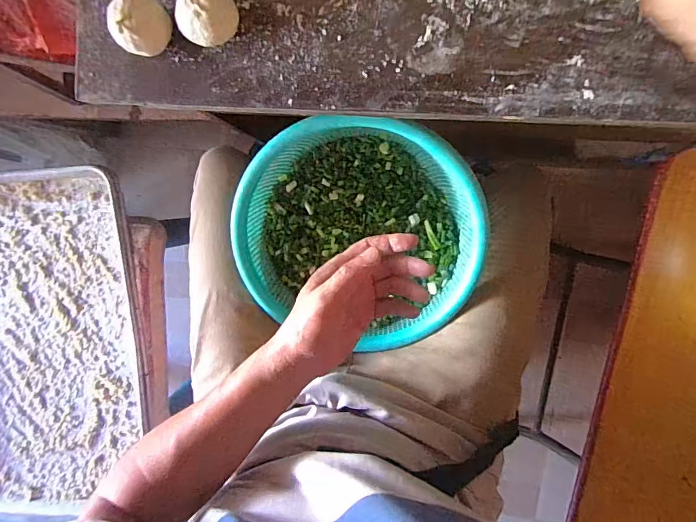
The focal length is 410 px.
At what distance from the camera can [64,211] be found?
2.301 feet

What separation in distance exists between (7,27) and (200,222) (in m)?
0.369

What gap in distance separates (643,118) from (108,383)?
2.821 feet

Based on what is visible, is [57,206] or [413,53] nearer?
[413,53]

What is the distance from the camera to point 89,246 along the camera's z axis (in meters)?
0.704

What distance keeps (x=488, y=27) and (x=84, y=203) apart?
0.683 metres

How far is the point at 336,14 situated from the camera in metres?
0.346

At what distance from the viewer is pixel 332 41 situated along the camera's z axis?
1.145ft

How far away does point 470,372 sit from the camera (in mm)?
481

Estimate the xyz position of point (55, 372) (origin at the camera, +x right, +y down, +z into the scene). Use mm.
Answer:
(-548, 207, 758)

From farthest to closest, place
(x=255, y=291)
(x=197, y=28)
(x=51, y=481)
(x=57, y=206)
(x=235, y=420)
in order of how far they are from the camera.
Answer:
(x=51, y=481), (x=57, y=206), (x=255, y=291), (x=235, y=420), (x=197, y=28)

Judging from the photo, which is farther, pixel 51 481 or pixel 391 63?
pixel 51 481

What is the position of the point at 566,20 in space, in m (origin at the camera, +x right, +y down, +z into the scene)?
(0.177, -0.195, 0.332)

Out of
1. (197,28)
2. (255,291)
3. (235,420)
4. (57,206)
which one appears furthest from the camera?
(57,206)

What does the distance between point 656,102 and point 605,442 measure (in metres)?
0.447

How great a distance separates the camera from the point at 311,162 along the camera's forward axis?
0.518 m

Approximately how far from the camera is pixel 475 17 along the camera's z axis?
33.7cm

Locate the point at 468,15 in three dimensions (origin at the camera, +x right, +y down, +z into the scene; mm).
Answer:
(100, -204, 338)

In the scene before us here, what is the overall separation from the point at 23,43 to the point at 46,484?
0.789 m

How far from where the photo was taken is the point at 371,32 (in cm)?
34.5

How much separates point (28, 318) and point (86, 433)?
24.2 centimetres

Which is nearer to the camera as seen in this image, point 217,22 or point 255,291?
point 217,22

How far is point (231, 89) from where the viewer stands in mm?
365
